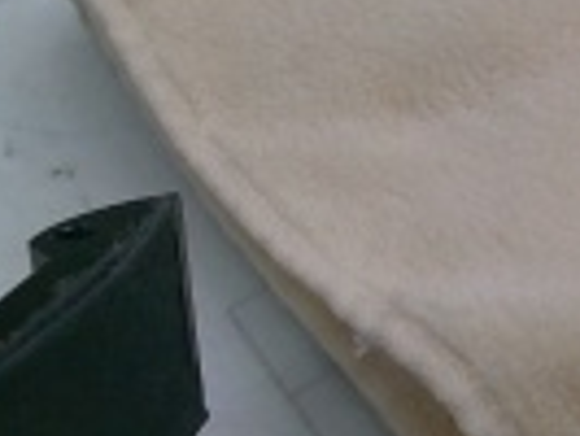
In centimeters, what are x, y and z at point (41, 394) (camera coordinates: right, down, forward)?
(-1.7, 1.3, 7.5)

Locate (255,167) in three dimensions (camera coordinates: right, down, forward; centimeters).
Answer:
(-0.6, -1.0, 19.3)

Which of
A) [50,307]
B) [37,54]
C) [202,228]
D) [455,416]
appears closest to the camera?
[50,307]

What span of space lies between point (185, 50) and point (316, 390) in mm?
80

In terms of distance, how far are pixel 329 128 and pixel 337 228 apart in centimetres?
3.0

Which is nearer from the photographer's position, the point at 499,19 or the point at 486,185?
the point at 486,185

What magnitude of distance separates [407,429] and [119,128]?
0.110 metres

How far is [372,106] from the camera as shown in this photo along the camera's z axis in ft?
0.664

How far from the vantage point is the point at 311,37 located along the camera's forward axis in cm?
21.3

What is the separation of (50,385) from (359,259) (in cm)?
9.9

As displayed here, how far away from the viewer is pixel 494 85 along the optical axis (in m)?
0.202

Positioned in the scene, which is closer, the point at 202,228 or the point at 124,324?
the point at 124,324

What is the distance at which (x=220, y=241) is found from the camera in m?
0.208

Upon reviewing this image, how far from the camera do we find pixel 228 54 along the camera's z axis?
0.212m

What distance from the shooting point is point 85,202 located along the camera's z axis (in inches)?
8.58

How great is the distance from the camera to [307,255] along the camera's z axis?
0.173 meters

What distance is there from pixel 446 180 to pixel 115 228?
103mm

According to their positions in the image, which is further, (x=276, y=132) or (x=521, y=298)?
(x=276, y=132)

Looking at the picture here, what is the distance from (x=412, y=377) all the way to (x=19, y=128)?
0.403 feet

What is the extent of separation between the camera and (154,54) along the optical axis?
0.213 meters

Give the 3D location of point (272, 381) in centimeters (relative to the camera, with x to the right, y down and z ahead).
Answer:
(-0.2, 3.1, 18.5)

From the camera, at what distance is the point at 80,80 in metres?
0.243

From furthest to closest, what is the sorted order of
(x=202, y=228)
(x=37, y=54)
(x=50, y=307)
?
(x=37, y=54)
(x=202, y=228)
(x=50, y=307)
